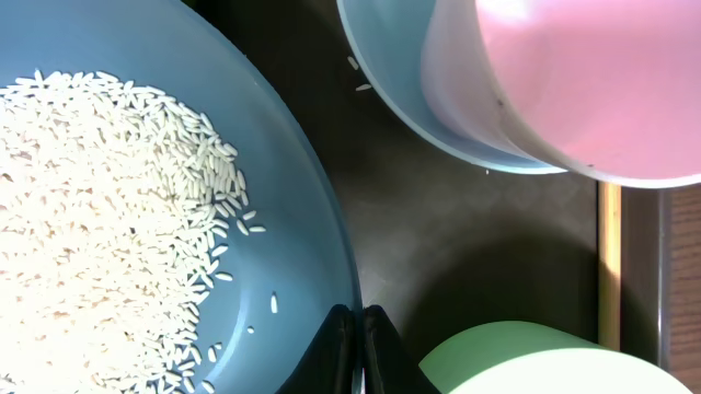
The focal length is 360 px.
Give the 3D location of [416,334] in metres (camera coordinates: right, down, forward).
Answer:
(0.028, 0.061, 0.158)

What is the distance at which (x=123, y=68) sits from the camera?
13.0 cm

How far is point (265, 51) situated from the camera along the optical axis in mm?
144

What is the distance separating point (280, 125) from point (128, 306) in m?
0.099

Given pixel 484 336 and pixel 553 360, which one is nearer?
pixel 553 360

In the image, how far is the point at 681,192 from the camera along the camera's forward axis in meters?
0.154

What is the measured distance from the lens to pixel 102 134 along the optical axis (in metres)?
0.136

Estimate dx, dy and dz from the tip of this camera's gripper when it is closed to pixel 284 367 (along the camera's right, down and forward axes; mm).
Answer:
(-26, 33, 45)

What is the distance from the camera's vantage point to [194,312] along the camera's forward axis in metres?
0.147

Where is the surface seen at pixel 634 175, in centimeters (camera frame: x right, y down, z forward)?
(5.1, -0.4, 6.3)

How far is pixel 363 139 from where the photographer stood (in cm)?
14.9

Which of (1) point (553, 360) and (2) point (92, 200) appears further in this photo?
(2) point (92, 200)

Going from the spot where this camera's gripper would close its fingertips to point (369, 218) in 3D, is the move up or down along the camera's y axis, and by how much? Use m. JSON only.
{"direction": "up", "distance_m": 0.025}

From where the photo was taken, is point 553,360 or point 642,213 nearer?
point 553,360

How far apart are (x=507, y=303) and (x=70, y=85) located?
0.649 ft

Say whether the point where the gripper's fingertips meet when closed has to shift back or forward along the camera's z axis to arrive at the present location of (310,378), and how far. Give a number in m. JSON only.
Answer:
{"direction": "back", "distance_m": 0.037}

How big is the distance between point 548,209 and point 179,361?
0.559 feet

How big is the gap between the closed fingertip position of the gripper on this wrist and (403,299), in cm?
6.6

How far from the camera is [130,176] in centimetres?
13.8

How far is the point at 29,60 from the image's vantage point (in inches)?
4.90

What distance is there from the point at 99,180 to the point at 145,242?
3.0 centimetres

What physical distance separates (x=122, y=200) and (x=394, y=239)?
0.111m

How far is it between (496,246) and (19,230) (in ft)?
0.642

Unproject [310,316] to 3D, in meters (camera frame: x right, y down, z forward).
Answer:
(-0.016, 0.046, 0.137)

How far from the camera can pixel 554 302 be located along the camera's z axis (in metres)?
0.158
